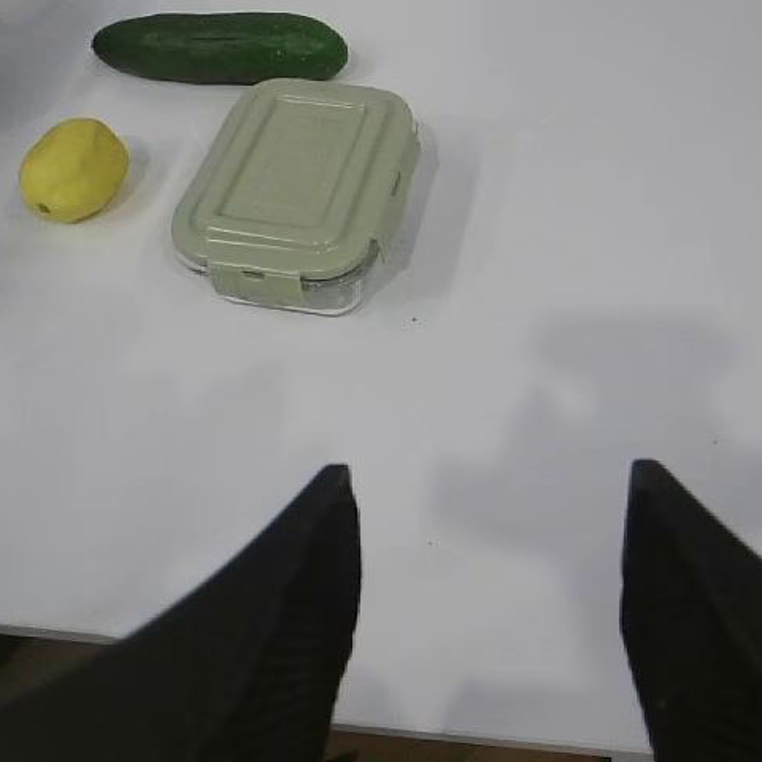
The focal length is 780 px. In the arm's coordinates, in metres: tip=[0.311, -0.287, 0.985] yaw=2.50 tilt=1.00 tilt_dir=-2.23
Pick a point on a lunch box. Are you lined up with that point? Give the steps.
Lunch box: pixel (297, 194)
Spot straight below the gripper: (467, 722)
Gap right in the image ≈ -0.087 m
Gap up in the image ≈ 0.242 m
Image right, in the arm's axes = (cos(yaw), sin(yaw)) = (cos(2.50), sin(2.50)) = (-0.801, 0.598)
Image up, in the arm's axes = (-sin(yaw), cos(yaw)) = (-0.598, -0.801)
Move = gap right × image right + gap up × image up = -0.087 × (-0.801, 0.598) + 0.242 × (-0.598, -0.801) = (-0.075, -0.246) m
New position = tip + move = (0.311, -0.287) + (-0.075, -0.246) = (0.236, -0.533) m
Distance to move = √((-0.075)² + (-0.246)²) = 0.257 m
Lined up (within 0.02 m)? 0.257 ≥ 0.02, so no
